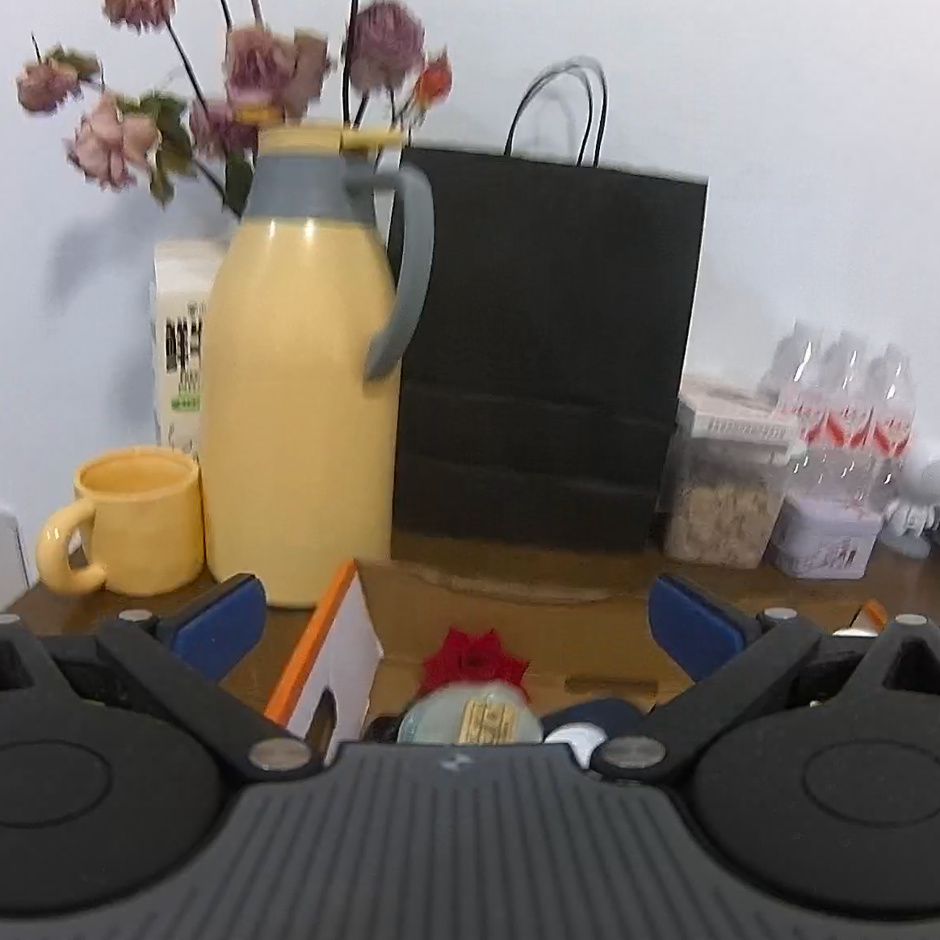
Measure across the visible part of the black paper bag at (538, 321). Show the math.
Physical size ≈ 32.6 cm
Opposite edges: (514, 545), (556, 163)
Apparent size = sqrt((556 - 514)^2 + (545 - 163)^2) = 384 px
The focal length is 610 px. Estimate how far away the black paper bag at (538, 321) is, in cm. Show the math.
Distance = focal length * physical size / apparent size = 610 * 32.6 / 384 = 51.8 cm
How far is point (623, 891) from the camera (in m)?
0.039
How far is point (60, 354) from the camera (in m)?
0.635
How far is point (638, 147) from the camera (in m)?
0.529
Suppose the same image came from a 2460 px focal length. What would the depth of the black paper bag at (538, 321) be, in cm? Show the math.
Distance = focal length * physical size / apparent size = 2460 * 32.6 / 384 = 208.8 cm
